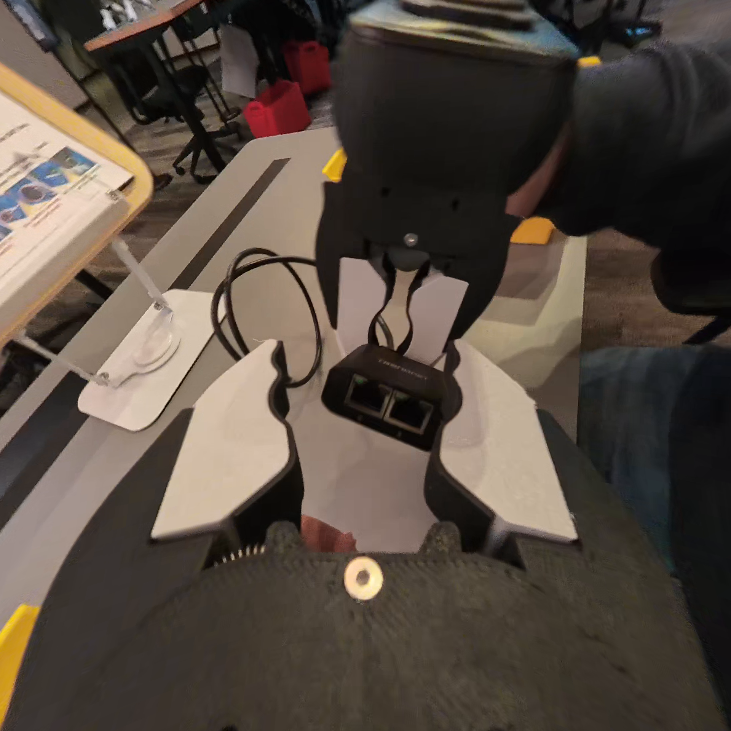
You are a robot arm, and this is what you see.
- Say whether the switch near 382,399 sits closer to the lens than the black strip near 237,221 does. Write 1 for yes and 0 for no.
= 1
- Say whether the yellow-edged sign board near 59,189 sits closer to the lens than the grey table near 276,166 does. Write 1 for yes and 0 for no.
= 1
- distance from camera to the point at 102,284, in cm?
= 174.1
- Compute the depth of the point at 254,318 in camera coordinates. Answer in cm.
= 44.2
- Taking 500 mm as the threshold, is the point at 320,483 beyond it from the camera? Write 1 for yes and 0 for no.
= 0
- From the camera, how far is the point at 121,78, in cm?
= 204.8
